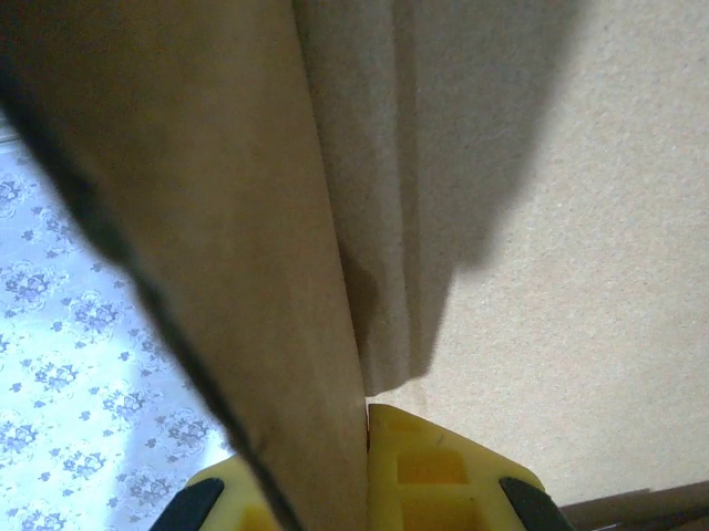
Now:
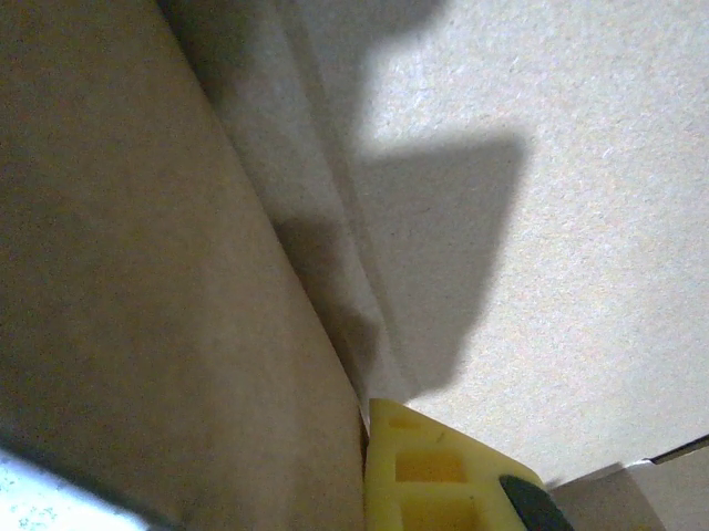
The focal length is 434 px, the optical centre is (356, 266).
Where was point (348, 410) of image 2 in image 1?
on the gripper
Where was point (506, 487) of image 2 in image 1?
on the gripper
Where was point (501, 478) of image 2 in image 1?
on the gripper
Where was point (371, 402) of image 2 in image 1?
on the gripper
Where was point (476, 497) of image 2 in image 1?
on the gripper
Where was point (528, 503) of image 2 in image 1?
on the gripper
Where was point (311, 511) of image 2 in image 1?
on the gripper
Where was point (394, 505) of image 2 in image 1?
on the gripper
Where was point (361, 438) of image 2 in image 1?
on the gripper
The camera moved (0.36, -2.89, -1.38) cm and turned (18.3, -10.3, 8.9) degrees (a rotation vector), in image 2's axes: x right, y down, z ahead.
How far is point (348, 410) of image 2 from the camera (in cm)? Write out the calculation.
Match in image 1: it moves with the camera, so can't triangulate
Depth by eye ~ 8.2 cm
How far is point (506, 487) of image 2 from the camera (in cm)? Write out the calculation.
Match in image 1: it moves with the camera, so can't triangulate
Depth by eye ~ 6.0 cm
